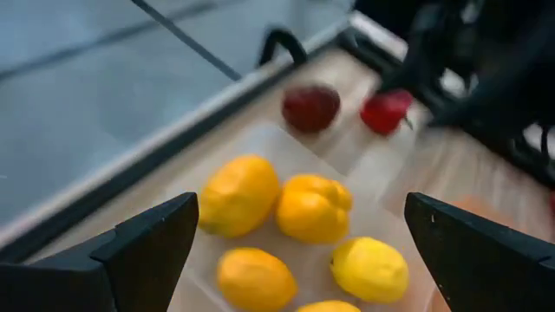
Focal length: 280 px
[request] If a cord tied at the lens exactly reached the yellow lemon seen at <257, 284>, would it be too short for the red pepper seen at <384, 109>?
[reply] yes
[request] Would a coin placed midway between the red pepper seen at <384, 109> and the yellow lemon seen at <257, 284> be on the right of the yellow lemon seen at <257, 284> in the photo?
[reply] yes
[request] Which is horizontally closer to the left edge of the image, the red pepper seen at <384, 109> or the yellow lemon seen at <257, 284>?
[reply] the yellow lemon
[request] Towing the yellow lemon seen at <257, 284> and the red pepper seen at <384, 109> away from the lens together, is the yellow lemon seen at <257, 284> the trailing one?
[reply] yes
